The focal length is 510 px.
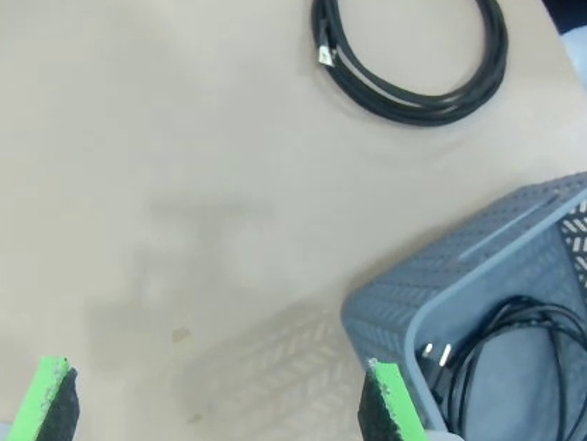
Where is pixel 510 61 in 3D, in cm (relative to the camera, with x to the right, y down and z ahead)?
(18.4, -13.4, 39.2)

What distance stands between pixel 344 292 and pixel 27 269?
0.215 m

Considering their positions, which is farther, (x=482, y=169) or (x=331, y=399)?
(x=482, y=169)

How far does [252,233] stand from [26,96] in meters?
0.181

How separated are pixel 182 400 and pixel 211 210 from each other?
0.129m

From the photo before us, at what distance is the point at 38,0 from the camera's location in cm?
30.8

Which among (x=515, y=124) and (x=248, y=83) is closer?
(x=248, y=83)

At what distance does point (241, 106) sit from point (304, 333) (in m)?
0.160

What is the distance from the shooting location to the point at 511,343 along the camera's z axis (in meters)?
0.377

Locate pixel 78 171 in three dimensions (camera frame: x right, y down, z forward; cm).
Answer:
(-14.0, -3.3, 31.3)

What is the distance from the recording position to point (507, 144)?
0.386 m

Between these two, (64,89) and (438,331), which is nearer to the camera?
(64,89)

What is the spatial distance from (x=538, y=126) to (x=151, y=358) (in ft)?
1.162

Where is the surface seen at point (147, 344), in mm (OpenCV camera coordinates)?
(-95, 81, 319)

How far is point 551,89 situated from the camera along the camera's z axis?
401 mm

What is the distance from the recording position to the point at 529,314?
1.227 ft

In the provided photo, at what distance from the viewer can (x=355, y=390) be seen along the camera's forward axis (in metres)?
0.350

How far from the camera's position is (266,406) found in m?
0.335

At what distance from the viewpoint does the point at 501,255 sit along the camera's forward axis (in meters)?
0.244

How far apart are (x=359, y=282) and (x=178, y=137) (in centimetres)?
15.8

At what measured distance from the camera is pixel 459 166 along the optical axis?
0.375 m
